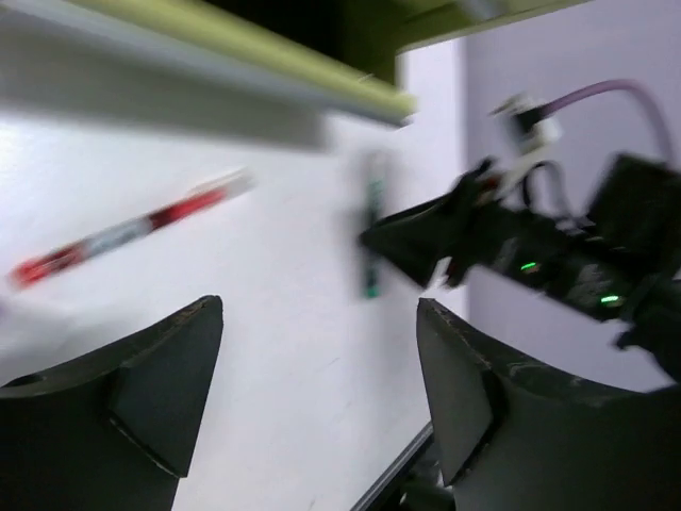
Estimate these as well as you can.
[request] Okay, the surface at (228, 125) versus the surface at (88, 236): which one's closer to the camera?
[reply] the surface at (88, 236)
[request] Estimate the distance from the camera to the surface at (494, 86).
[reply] approx. 62.3 cm
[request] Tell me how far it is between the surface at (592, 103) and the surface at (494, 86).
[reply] approx. 13.5 cm
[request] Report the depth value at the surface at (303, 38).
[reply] approx. 29.0 cm
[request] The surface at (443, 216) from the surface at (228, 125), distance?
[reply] approx. 17.0 cm
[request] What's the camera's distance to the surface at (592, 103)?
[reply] approx. 55.6 cm
